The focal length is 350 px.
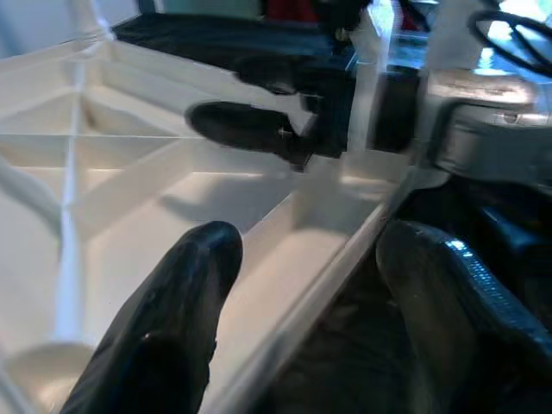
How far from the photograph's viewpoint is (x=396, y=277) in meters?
0.092

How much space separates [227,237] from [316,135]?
13.3cm

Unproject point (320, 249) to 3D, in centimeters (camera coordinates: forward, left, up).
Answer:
(19.5, -2.3, -2.4)

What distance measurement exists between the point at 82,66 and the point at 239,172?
0.780ft

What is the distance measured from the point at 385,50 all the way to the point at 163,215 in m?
0.162

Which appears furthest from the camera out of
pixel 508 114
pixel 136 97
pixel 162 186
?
pixel 136 97

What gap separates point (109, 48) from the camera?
1.247ft

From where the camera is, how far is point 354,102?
19.2cm

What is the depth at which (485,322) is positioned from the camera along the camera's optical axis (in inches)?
2.36

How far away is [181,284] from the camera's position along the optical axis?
0.215 ft

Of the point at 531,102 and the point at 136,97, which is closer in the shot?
the point at 531,102

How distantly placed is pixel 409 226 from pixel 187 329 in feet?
0.186

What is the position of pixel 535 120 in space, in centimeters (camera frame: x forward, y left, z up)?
(16.8, -12.3, 4.1)

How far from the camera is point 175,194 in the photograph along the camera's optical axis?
0.241m

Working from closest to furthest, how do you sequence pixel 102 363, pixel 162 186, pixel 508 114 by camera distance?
pixel 102 363, pixel 508 114, pixel 162 186

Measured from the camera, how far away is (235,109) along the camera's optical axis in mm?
214

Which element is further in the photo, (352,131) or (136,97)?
(136,97)

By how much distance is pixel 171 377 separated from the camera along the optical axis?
2.38 inches

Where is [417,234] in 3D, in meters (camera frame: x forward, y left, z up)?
(0.082, -0.032, -0.007)

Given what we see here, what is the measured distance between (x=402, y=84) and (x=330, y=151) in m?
0.053

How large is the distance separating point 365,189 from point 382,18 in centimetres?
9.7

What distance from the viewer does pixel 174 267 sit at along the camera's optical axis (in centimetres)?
6.9
